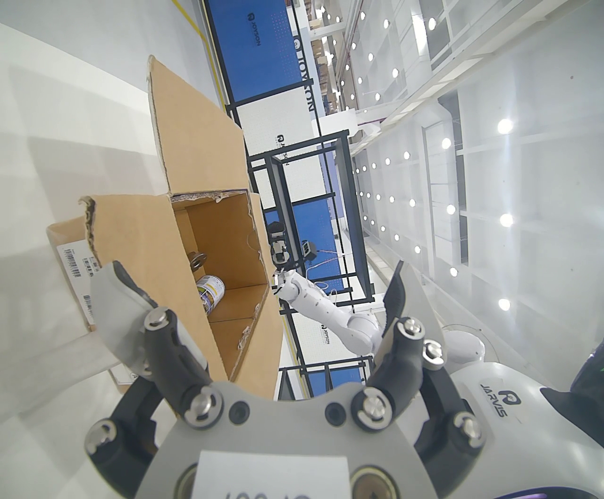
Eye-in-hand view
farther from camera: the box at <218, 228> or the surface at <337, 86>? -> I'd go with the surface at <337, 86>.
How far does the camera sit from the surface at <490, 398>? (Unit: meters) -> The depth is 0.375 meters.
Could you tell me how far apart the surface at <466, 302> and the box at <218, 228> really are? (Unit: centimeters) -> Close to 584.7 centimeters.
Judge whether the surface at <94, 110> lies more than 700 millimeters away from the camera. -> Nope.
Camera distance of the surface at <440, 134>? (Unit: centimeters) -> The depth is 439.1 centimeters.
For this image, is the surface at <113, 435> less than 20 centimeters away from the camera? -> Yep.
